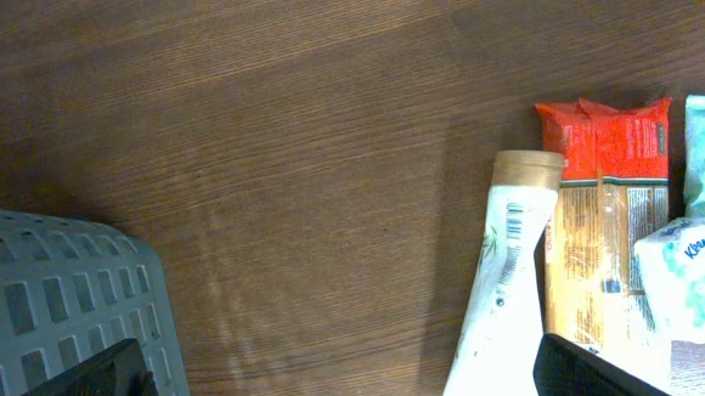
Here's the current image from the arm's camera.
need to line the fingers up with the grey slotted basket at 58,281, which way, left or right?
left
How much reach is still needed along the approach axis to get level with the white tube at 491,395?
0.146 meters
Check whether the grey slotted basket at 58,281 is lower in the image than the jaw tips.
no
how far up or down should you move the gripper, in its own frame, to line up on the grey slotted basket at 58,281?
down by 0.056 meters
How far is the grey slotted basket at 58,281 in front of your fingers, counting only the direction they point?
0.111 meters
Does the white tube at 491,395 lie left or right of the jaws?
right
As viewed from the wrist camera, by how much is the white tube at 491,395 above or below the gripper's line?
down by 0.187 meters
